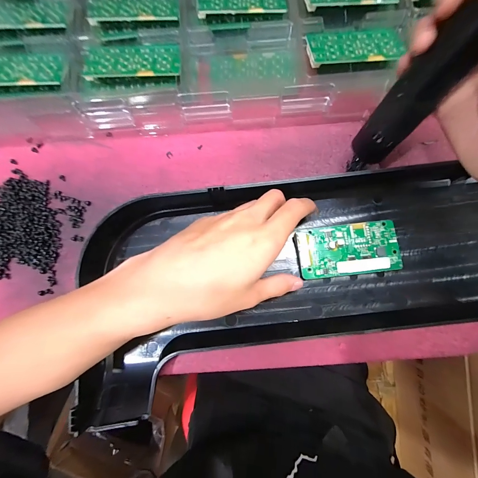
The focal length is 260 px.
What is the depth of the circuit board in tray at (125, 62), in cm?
26.9
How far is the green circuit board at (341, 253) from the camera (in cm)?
25.0
